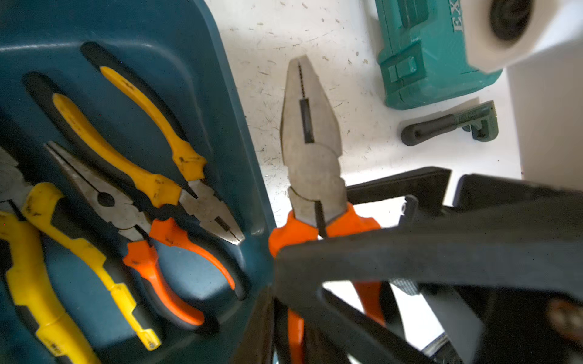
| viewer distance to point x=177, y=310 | 14.7 cm |
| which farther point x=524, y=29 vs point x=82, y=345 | point x=82, y=345 |
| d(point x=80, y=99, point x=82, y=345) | 15.1 cm |
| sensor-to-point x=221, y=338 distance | 15.9 cm |
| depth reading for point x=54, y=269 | 13.3 cm |
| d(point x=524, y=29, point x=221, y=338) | 22.6 cm |
